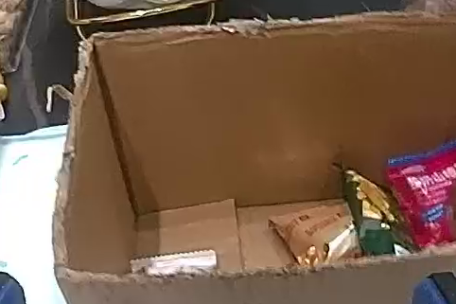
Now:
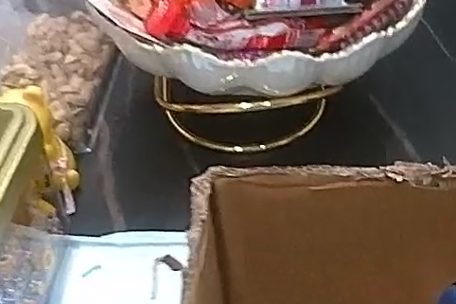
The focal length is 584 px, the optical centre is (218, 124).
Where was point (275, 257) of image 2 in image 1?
[151, 105]
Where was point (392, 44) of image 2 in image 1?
out of view
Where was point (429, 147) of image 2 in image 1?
hidden
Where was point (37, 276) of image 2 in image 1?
out of view
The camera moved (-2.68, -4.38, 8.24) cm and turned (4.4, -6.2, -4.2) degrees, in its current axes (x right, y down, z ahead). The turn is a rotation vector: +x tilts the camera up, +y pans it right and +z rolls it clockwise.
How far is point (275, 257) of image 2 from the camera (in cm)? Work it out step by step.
Match in image 1: (151, 105)
Lens distortion: small
Corrected for the turn = (151, 105) rotated by (-4.4, 6.2, 4.2) degrees = (214, 147)
Shift in y = 147 - 257 = -110 px
Pixels from centre = 147 - 124 = 23 px
Depth = (focal length × move down - pixels from centre × move ahead) / shift = (584 × (-4.38) - 23 × 8.24) / (-110) = (-2557.92 - 189.52) / (-110) = -2747.44 / (-110) = 25.0 cm
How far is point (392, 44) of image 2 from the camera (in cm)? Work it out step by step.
Match in image 1: out of view, so can't triangulate
Depth ≈ 41.0 cm
